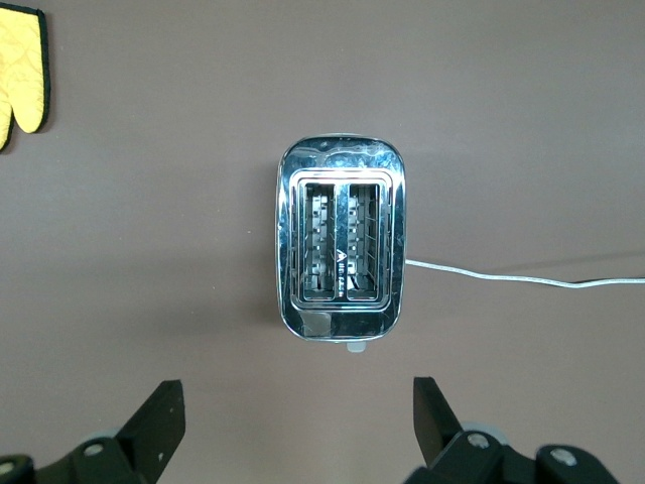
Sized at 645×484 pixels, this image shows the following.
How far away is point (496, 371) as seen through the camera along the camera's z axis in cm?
67.2

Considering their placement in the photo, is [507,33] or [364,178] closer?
[364,178]

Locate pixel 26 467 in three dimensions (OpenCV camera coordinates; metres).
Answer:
(-0.073, 0.055, 0.095)

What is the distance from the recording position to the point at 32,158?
61.4 centimetres

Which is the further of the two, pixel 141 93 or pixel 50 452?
pixel 50 452

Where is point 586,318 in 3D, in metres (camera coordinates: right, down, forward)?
(0.449, 0.128, 0.664)

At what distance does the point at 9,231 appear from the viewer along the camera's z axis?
624 mm

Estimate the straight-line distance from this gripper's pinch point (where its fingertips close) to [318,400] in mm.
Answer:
550

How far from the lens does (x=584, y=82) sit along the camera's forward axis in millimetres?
621

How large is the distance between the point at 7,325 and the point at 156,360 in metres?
0.25

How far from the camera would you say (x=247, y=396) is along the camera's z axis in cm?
66.8

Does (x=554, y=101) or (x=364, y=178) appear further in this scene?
(x=554, y=101)

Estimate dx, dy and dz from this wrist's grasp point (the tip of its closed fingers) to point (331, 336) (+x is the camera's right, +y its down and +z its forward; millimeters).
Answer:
(18, 53, 310)

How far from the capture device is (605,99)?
0.62 meters

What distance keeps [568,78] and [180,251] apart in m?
0.69

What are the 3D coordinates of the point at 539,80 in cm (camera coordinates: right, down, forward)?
(34.4, -26.2, 62.0)

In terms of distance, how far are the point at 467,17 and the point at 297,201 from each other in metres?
0.43

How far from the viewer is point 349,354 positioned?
0.66 metres

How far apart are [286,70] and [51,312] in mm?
552

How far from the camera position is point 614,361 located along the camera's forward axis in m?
0.67

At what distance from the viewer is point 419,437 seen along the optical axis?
0.16 m

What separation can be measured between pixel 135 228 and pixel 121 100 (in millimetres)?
202

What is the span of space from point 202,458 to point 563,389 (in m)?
0.65

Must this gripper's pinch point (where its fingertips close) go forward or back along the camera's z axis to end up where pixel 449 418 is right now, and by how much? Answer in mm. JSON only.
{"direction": "back", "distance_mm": 47}

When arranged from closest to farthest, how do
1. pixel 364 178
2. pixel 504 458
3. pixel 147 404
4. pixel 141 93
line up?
pixel 504 458, pixel 147 404, pixel 364 178, pixel 141 93

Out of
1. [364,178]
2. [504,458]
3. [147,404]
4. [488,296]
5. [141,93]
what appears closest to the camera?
[504,458]

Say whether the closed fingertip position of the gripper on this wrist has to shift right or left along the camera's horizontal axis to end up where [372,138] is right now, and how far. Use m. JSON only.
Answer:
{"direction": "right", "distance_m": 0.066}
